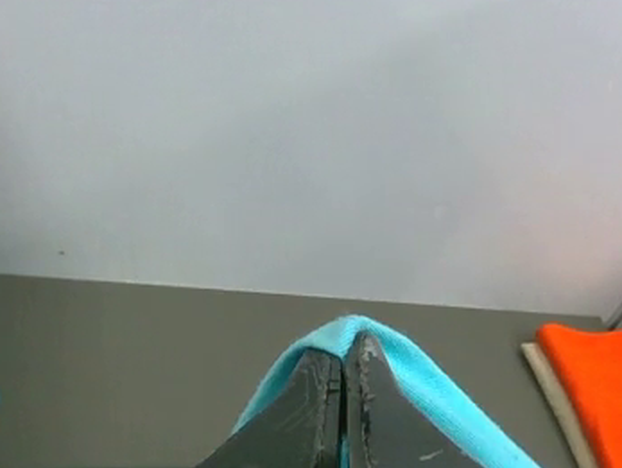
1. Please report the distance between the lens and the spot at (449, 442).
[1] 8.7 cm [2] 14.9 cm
[1]
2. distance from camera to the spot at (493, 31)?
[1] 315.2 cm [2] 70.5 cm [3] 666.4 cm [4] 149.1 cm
[2]
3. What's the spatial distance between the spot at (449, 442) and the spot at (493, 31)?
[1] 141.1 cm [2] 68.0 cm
[2]
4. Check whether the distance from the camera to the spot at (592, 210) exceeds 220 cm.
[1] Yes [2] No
[2]
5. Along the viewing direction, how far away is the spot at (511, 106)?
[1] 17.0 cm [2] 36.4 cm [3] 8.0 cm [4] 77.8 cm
[4]
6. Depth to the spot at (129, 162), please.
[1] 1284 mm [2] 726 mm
[2]
